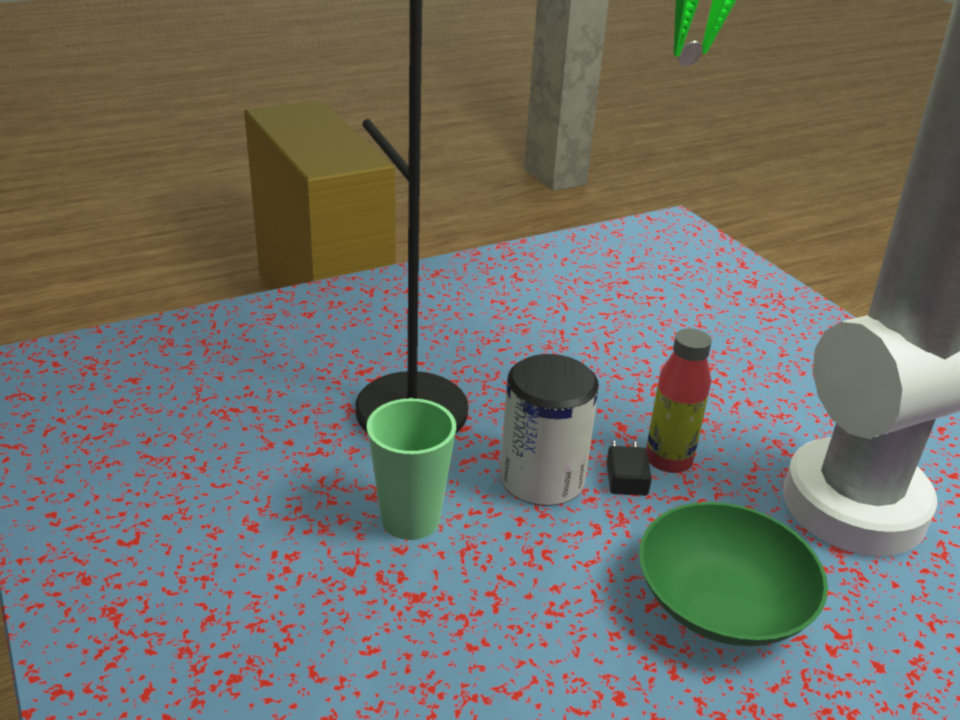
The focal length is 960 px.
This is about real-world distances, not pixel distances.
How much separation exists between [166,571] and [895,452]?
0.57 meters

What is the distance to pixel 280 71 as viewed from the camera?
12.459 ft

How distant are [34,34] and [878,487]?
4212 millimetres

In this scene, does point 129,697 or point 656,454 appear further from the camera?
point 656,454

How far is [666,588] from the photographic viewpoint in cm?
72.6

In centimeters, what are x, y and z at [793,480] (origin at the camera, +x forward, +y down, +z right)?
(80.3, 10.1, 26.2)

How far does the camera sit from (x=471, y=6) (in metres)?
4.76

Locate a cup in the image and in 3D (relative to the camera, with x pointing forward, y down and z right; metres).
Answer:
[411, 472], at (0.717, 0.084, -0.051)

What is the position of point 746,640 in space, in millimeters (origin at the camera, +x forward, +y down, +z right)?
(654, 191, 182)

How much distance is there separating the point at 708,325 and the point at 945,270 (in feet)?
1.34

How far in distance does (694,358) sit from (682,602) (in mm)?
198

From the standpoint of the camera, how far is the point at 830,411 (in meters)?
0.75

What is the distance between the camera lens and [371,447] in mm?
726

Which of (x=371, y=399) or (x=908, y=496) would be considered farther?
(x=371, y=399)

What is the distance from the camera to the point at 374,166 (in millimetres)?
1966

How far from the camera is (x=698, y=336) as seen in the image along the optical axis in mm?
800

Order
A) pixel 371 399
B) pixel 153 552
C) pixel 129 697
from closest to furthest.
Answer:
pixel 129 697 < pixel 153 552 < pixel 371 399

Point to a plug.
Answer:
(628, 470)

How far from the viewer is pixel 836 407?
74.7 centimetres
